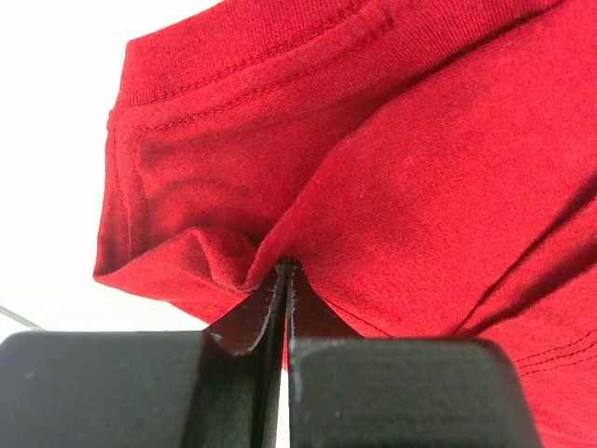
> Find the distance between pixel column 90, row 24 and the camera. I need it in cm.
10.6
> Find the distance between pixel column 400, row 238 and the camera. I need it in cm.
13.4
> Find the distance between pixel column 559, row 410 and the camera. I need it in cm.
18.2
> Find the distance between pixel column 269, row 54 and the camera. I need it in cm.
10.2
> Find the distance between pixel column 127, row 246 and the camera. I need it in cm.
14.7
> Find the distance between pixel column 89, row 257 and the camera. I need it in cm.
17.2
